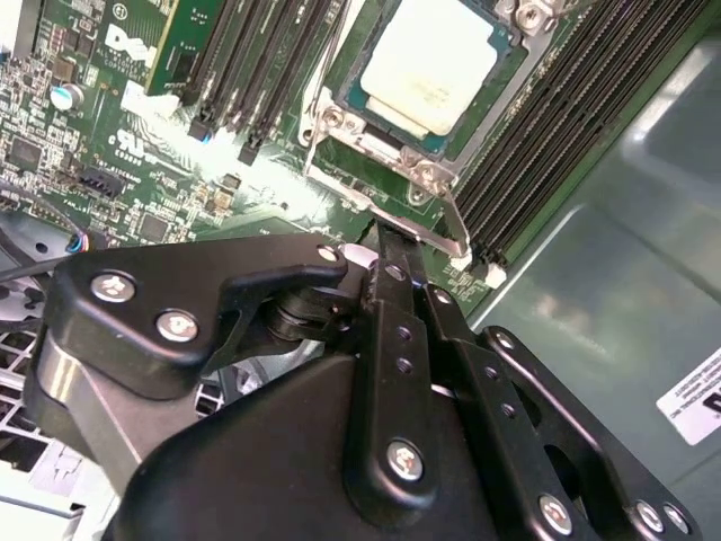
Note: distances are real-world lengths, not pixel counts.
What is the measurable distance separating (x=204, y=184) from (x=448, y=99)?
11.1 cm

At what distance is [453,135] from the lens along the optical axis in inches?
7.45

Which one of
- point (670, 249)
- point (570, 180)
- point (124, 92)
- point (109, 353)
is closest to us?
point (109, 353)

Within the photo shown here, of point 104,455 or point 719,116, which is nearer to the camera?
point 104,455

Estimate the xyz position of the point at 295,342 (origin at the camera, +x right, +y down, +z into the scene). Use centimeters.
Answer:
(-1.5, 1.8, 11.0)

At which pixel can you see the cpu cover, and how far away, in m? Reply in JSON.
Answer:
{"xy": [364, 126], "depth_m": 0.185}

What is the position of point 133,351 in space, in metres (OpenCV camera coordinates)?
(-0.032, 0.012, 0.064)

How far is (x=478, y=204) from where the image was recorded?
0.207 meters

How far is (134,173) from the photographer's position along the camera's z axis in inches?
7.71

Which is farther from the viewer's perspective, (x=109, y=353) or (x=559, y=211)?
(x=559, y=211)

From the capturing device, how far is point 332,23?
0.553 ft

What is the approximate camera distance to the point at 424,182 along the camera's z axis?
0.198 metres

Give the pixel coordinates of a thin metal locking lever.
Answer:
(424, 233)

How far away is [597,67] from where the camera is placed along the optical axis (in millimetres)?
181

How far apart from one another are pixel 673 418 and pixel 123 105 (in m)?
0.225

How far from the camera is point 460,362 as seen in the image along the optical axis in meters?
0.097

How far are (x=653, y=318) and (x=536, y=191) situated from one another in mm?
80

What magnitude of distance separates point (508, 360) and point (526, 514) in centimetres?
5.3

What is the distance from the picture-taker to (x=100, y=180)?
0.188 meters
